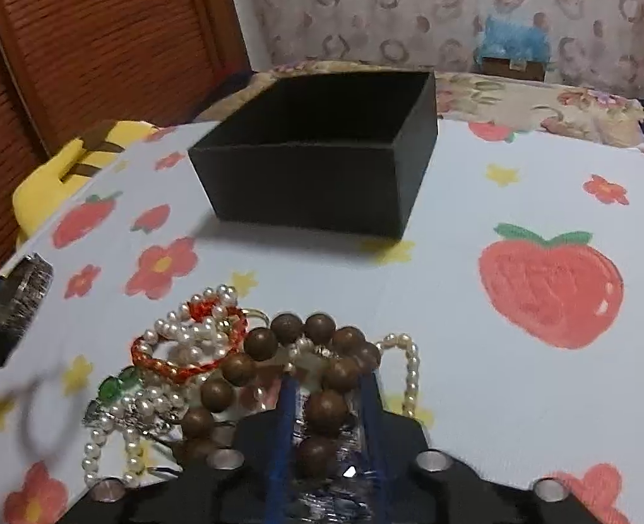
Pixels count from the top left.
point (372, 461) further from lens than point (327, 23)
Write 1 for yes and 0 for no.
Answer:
0
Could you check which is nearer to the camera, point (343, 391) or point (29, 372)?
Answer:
point (343, 391)
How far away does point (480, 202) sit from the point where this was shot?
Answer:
roughly 8.7 in
